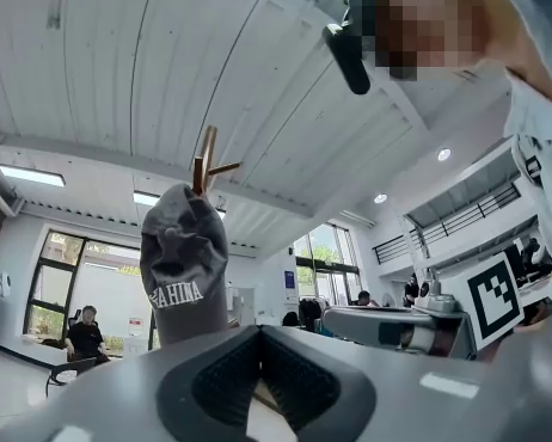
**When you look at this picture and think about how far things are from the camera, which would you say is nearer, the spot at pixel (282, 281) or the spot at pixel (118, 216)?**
spot at pixel (118, 216)

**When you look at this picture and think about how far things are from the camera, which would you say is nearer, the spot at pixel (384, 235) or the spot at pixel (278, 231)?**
spot at pixel (278, 231)

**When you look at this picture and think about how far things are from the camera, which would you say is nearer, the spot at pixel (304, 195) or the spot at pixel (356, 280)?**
spot at pixel (304, 195)

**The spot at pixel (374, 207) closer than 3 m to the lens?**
No

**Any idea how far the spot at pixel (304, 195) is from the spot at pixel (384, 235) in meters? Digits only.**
5.33

